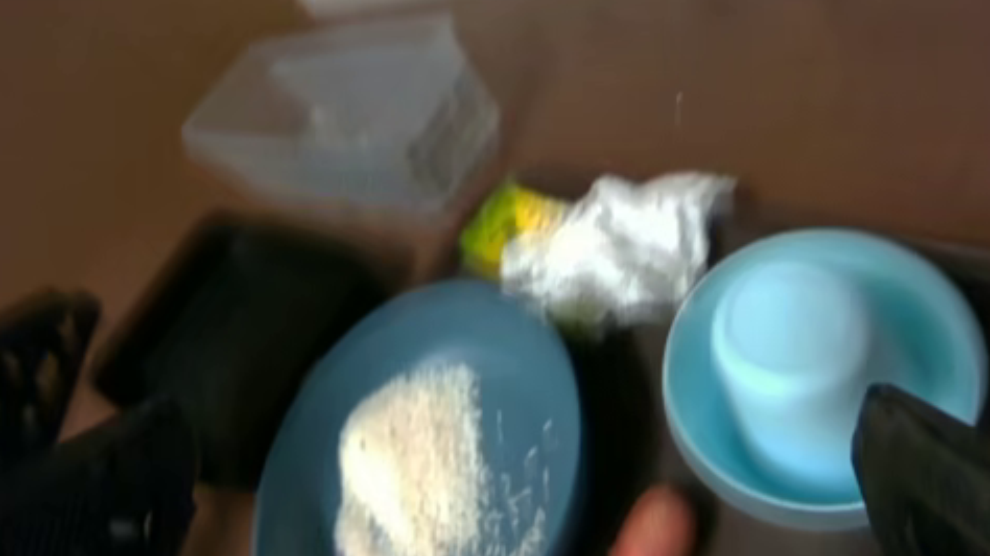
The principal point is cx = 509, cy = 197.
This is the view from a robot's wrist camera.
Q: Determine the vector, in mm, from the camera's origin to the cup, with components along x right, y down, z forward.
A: (100, 46, 239)
